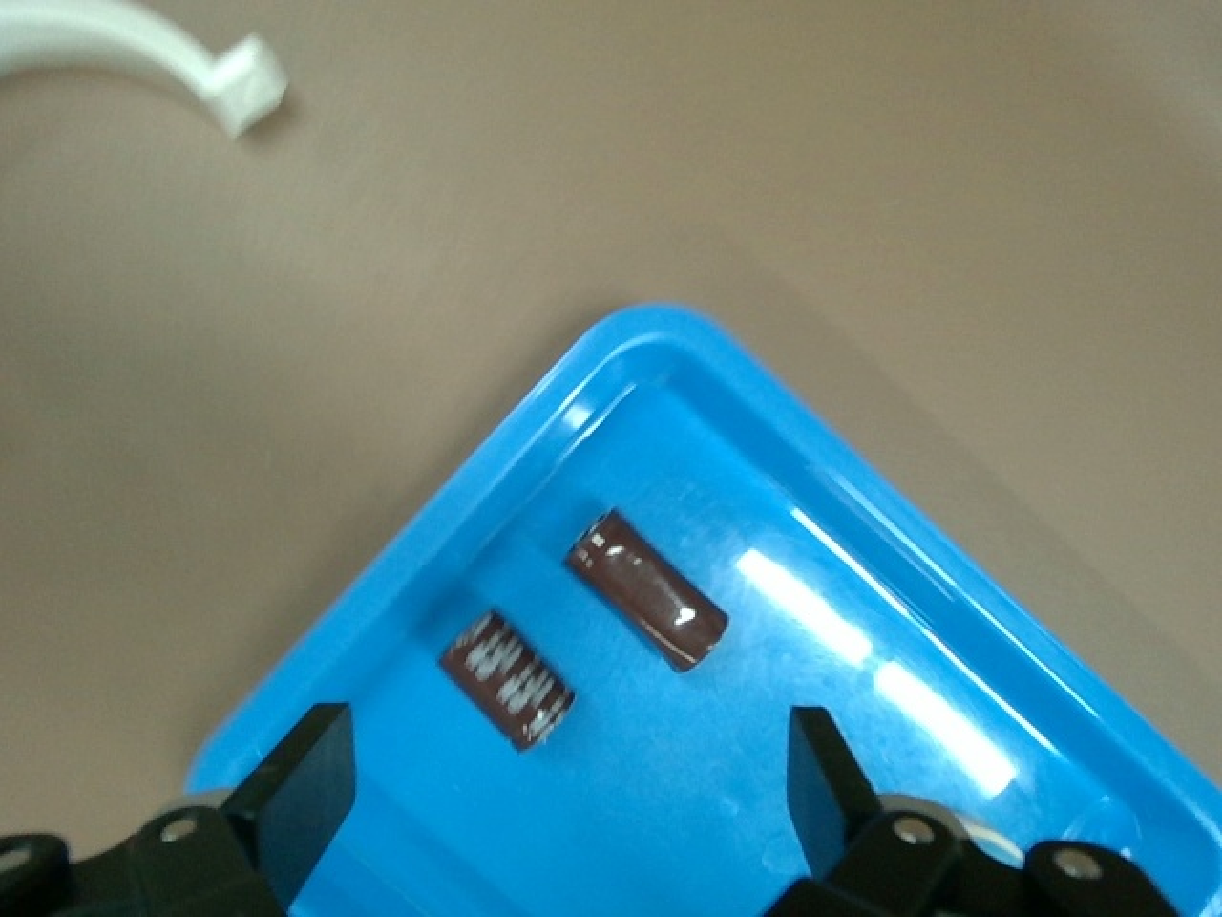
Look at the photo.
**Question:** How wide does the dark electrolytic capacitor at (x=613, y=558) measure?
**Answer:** 0.025 m

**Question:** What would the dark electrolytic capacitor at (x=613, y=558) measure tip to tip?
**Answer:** 0.061 m

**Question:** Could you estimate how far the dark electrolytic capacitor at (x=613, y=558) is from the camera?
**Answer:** 0.266 m

